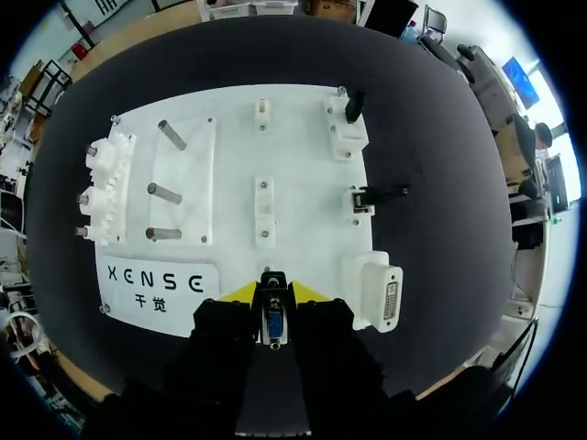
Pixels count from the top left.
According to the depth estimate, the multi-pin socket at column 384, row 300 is 10 centimetres from the camera.
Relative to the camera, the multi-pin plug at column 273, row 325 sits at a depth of 10 centimetres.
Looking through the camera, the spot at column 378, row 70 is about 20 centimetres away.
